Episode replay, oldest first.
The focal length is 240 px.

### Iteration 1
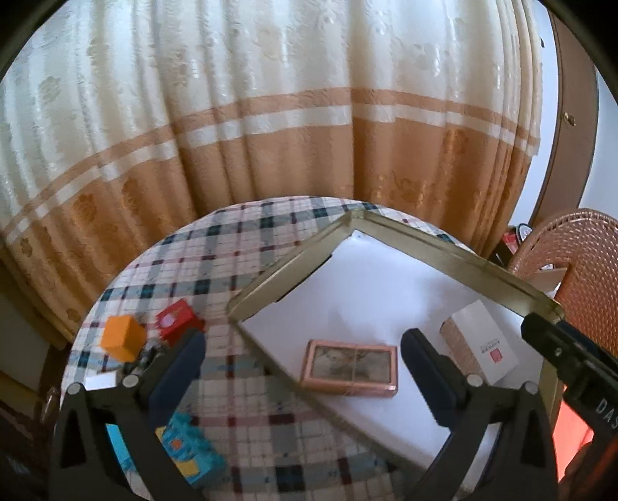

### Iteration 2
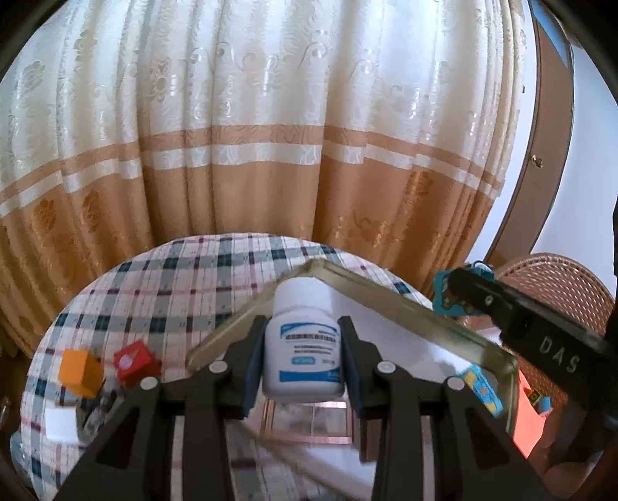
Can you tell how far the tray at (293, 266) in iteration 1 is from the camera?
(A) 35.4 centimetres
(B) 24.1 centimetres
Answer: (B)
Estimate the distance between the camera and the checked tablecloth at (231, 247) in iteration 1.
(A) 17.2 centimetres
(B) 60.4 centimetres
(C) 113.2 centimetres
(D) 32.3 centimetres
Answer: (D)
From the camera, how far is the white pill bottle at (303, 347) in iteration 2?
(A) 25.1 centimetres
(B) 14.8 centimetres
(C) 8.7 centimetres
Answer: (C)
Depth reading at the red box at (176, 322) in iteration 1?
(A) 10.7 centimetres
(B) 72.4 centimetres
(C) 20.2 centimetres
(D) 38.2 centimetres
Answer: (C)
